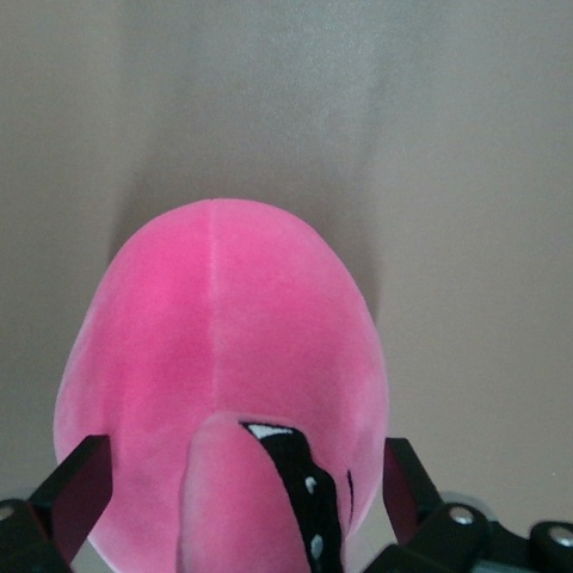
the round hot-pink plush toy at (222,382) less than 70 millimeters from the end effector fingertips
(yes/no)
yes

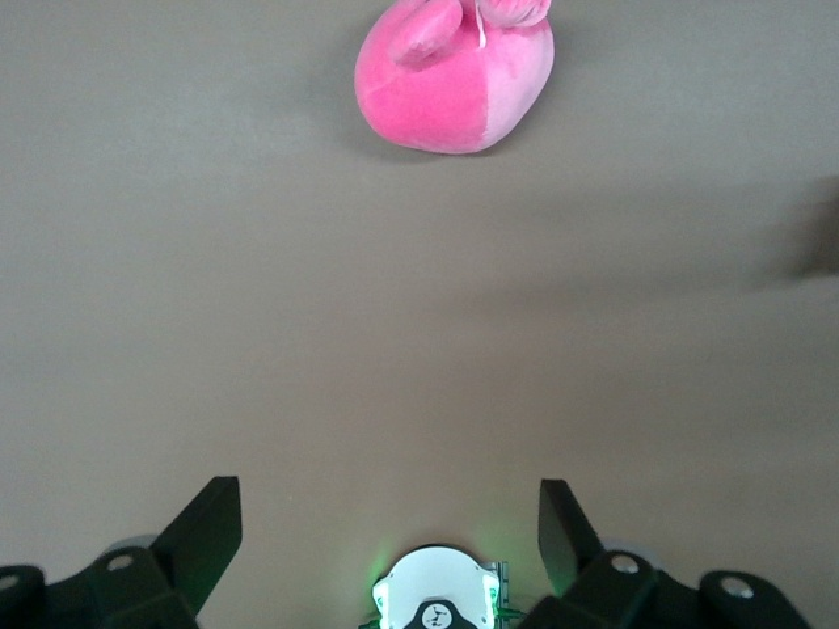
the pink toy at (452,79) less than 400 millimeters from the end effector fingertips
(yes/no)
yes

